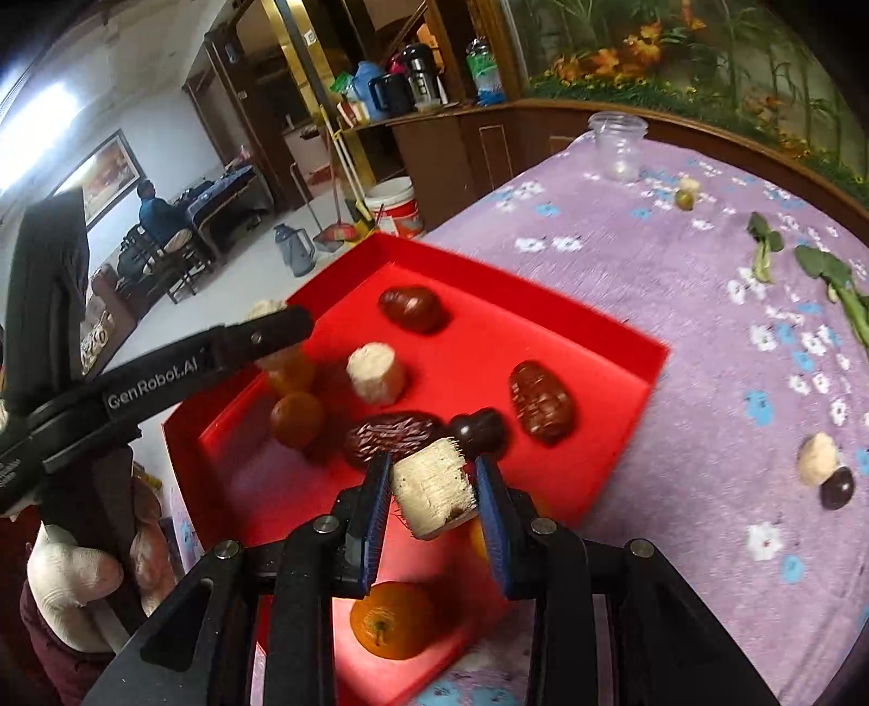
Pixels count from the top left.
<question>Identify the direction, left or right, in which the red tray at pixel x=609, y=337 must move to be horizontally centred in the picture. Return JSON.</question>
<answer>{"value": "left"}</answer>
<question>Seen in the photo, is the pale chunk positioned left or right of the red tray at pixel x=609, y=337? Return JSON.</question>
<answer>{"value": "left"}</answer>
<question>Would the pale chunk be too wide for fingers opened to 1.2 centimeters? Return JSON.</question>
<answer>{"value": true}</answer>
